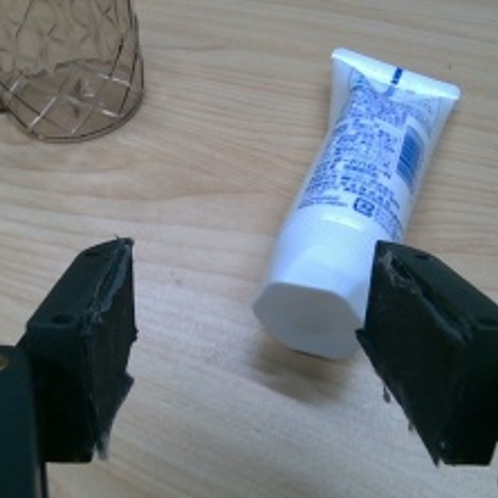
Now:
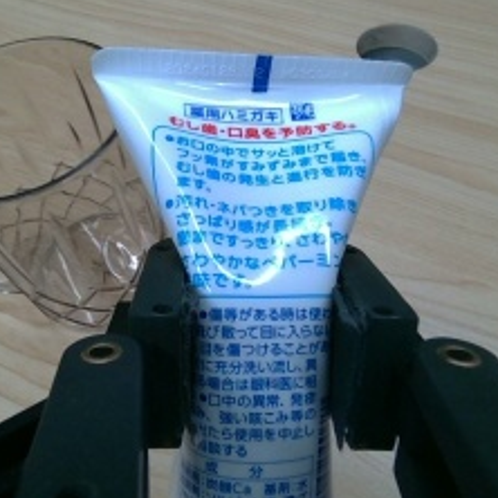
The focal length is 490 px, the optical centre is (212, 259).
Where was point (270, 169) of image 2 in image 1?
out of view
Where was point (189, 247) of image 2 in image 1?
moved
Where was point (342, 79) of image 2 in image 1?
out of view
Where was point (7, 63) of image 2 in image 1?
out of view
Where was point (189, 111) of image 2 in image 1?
out of view
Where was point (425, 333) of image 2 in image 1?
hidden
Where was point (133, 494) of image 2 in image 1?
on the gripper
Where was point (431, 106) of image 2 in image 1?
out of view
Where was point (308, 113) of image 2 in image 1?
out of view
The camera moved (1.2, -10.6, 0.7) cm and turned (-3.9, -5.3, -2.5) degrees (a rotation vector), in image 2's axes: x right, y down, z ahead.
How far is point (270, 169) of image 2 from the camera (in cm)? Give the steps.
Same point in image 1: out of view, so can't triangulate
Estimated depth ~ 8.8 cm
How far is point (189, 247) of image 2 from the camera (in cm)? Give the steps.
Same point in image 1: it moved, so can't triangulate
Estimated depth ~ 8.9 cm
